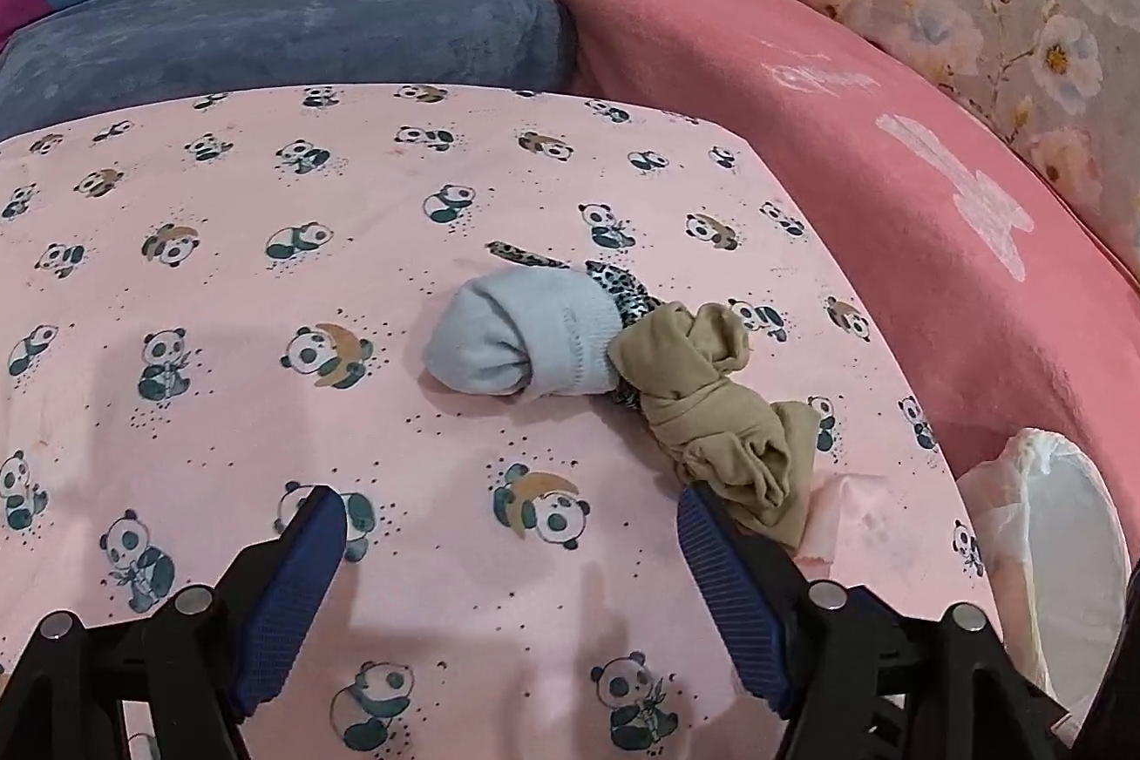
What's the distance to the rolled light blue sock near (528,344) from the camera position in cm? approximately 17.3 cm
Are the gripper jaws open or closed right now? The jaws are open with nothing between them.
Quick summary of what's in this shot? An open two-jaw gripper faces a few bundled pieces of fabric, including a light blue one and a tan one, on a pink panda-print cloth.
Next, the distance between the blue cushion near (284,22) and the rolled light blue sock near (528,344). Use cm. approximately 46.7 cm
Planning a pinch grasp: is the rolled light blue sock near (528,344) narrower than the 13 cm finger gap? yes
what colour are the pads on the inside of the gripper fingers dark blue
